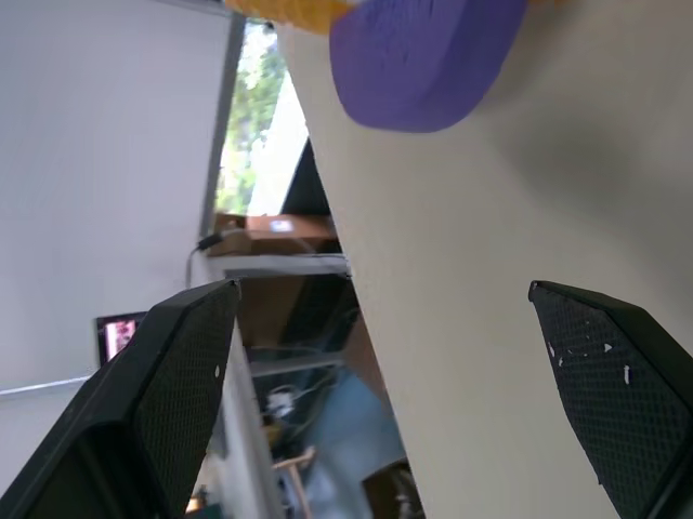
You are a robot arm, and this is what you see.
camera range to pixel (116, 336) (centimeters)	86.8
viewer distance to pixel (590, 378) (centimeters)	7.8
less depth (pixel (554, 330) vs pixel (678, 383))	pixel (678, 383)
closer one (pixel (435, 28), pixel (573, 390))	pixel (573, 390)
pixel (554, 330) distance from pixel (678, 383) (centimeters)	3.2
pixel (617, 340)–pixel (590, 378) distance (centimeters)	1.1
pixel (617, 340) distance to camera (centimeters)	7.1
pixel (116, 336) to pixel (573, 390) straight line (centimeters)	94.8
